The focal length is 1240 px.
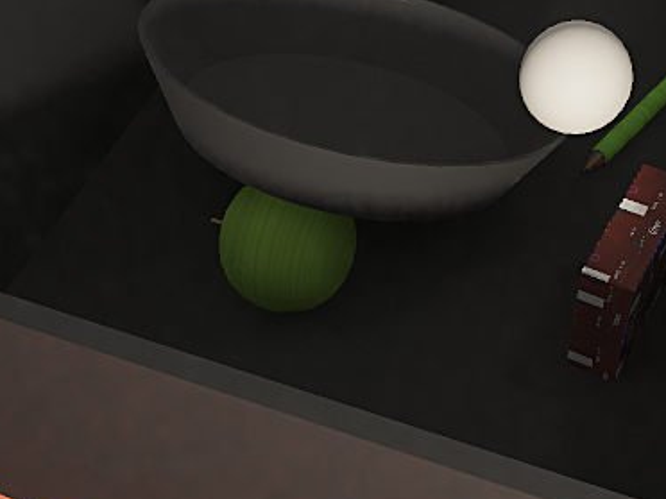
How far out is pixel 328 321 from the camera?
2.211 feet

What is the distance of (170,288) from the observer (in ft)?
2.280

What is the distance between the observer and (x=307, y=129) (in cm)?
67.6

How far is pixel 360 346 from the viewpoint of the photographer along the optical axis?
2.171ft

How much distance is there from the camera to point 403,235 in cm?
71.1

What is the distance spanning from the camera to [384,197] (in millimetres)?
595

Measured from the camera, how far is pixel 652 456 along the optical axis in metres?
0.607
